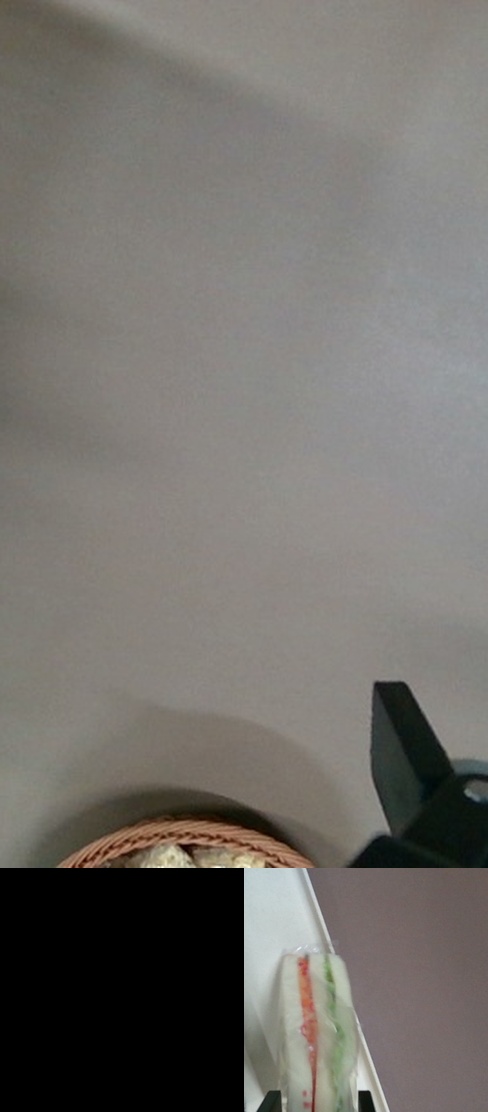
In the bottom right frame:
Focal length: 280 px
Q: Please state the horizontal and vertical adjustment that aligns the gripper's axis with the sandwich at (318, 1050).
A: 0.2 cm left and 2.6 cm up
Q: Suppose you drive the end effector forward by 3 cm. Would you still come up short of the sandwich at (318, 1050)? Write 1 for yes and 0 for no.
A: 0
